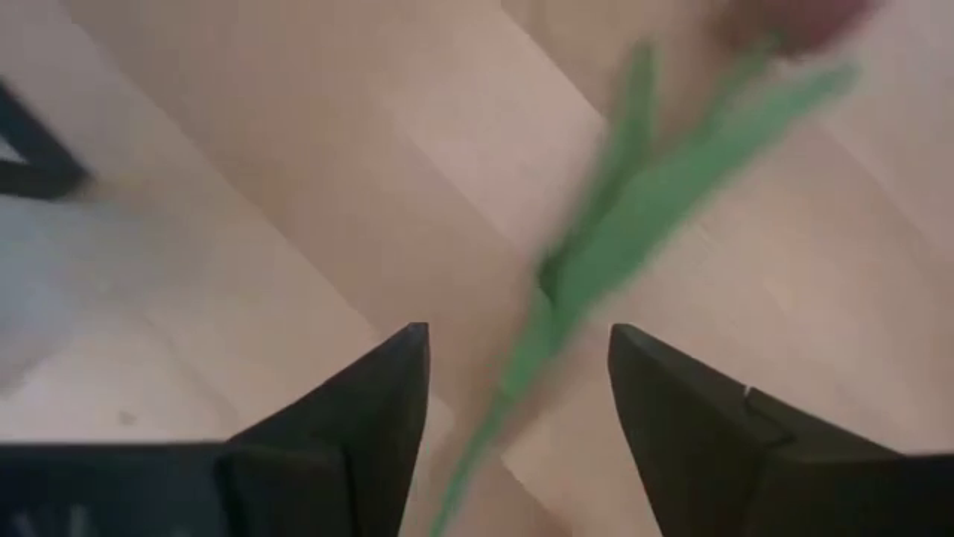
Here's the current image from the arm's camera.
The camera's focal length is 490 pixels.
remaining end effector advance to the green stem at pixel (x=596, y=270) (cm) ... 3.4
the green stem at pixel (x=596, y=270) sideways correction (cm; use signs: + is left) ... -2.4
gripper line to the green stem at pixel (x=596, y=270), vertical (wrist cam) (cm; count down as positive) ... -0.5
